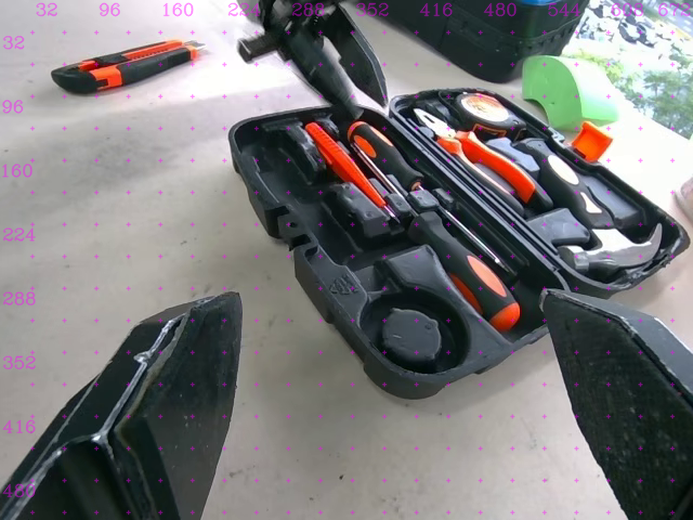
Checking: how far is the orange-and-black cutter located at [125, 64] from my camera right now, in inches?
I'd say 14.8 inches.
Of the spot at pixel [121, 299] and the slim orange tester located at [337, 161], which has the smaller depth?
The spot at pixel [121, 299], by the look of it.
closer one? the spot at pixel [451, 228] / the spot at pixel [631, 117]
Closer: the spot at pixel [451, 228]
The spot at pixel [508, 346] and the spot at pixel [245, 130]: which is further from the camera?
Farther: the spot at pixel [245, 130]
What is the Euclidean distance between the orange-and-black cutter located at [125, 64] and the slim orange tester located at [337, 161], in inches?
Best guess: 8.8 inches.
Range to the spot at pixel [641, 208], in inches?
Close to 13.3 inches.
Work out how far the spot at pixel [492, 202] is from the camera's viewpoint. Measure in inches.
Estimated at 11.8 inches.
